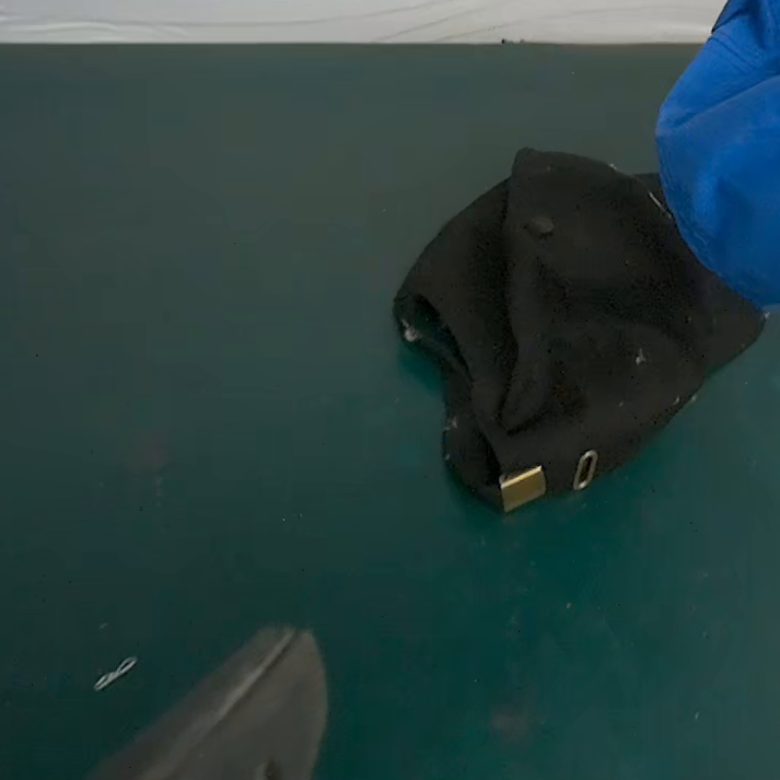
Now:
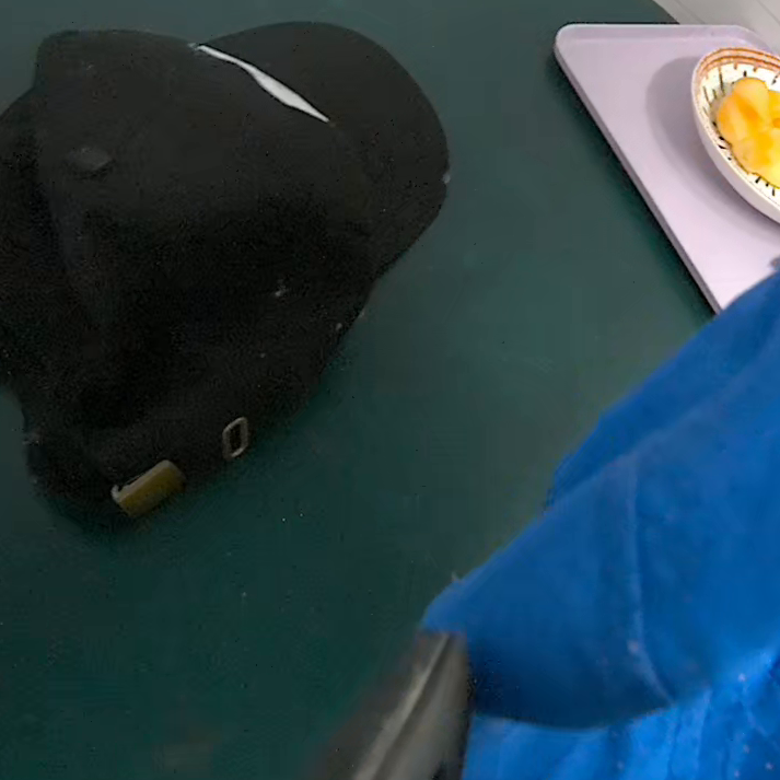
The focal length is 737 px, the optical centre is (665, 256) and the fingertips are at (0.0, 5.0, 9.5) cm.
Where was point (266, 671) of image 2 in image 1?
[576, 676]
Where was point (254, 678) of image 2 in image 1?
[566, 679]
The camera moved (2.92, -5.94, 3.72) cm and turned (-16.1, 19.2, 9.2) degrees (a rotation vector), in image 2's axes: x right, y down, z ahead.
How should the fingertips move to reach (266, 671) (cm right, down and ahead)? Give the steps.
In image 1: (576, 676)
Lens distortion: small
Without the rotation = (576, 676) rotated by (16.1, -19.2, -9.2) degrees = (384, 483)
Disparity in y = 483 - 671 = -188 px
Pixels from centre = 483 - 256 = 227 px
Depth = (focal length × move down - pixels from centre × move ahead) / disparity = (737 × (-5.94) - 227 × 3.72) / (-188) = (-4377.78 - 844.44) / (-188) = -5222.22 / (-188) = 27.8 cm
Right of the camera ≈ -15.1 cm
Down from the camera ≈ 14.7 cm
Offset = (right, down, depth) - fingertips = (-15.1, 14.7, 27.8) - (0.0, 5.0, 9.5) = (-15.1, 9.7, 18.3) cm
Between the fingers? no
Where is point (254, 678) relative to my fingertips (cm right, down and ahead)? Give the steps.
In image 1: (566, 679)
Lens distortion: small
Without the rotation = (566, 679) rotated by (16.1, -19.2, -9.2) degrees = (375, 488)
Disparity in y = 488 - 678 = -190 px
Pixels from centre = 488 - 256 = 232 px
Depth = (focal length × move down - pixels from centre × move ahead) / disparity = (737 × (-5.94) - 232 × 3.72) / (-190) = (-4377.78 - 863.04) / (-190) = -5240.82 / (-190) = 27.6 cm
Right of the camera ≈ -15.4 cm
Down from the camera ≈ 14.8 cm
Offset = (right, down, depth) - fingertips = (-15.4, 14.8, 27.6) - (0.0, 5.0, 9.5) = (-15.4, 9.8, 18.1) cm
Between the fingers? no
